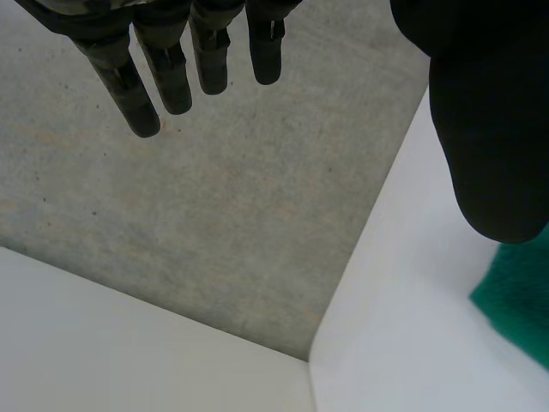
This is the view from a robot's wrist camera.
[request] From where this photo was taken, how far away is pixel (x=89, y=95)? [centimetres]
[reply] ~58.2 cm
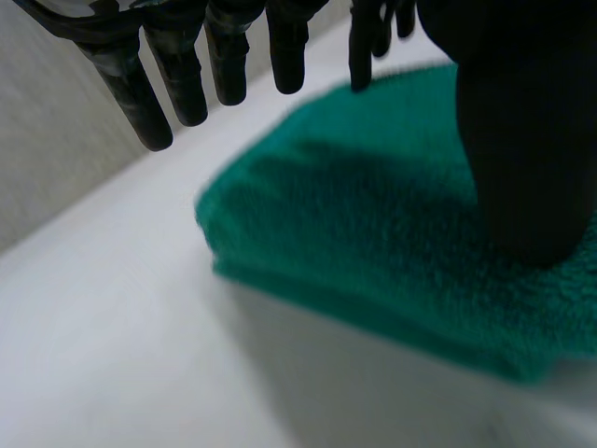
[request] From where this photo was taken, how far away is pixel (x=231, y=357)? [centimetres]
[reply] ~20.5 cm
